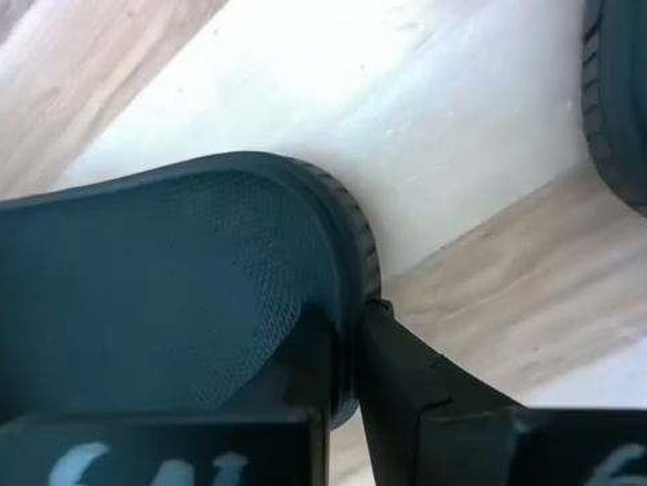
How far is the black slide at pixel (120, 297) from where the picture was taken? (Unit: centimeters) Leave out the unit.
14.0
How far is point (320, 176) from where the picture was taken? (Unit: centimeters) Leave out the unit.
11.7
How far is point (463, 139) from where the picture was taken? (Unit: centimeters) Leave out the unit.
11.1
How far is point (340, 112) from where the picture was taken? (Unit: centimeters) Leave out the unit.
11.7
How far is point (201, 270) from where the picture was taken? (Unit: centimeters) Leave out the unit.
12.9
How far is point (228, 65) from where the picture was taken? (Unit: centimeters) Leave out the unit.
12.1
